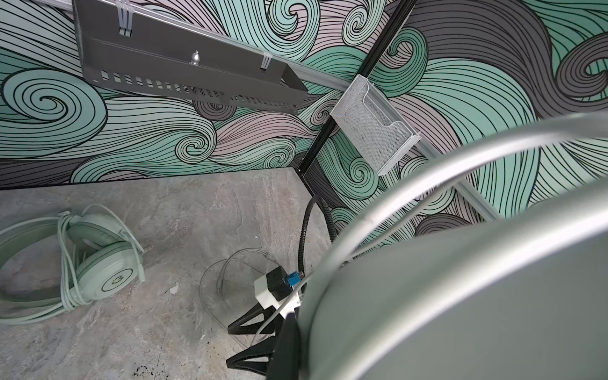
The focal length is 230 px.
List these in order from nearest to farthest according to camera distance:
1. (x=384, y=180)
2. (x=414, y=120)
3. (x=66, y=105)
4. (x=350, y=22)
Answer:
(x=66, y=105) < (x=350, y=22) < (x=414, y=120) < (x=384, y=180)

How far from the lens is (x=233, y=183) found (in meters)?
0.801

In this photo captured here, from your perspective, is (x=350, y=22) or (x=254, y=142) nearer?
(x=350, y=22)

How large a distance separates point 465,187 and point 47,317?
92.2 centimetres

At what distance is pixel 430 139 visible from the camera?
704 millimetres

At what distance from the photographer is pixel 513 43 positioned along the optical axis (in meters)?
0.553

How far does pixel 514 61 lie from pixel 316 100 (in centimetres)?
52.7

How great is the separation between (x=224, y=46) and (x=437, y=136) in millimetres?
610

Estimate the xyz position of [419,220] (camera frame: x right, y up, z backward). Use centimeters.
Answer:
(36.8, -9.1, -75.2)

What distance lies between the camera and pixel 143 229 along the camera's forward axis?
0.567 metres

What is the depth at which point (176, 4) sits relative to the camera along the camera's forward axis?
17.20 inches

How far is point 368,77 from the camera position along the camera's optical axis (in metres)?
0.822

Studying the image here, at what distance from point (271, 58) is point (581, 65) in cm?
66.0

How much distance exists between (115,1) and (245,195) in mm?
525

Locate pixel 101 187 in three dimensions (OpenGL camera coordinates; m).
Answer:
(-0.501, 0.006, -0.578)

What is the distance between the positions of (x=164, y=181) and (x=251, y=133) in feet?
0.973

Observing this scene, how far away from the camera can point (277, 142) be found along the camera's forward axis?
889 mm

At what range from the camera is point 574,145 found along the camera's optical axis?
0.505 m

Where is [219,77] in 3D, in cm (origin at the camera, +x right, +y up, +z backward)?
(-14.9, 18.6, -41.4)

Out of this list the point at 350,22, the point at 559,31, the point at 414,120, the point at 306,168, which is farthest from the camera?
the point at 306,168

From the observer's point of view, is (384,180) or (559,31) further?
(384,180)

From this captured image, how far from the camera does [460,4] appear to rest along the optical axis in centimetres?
61.7
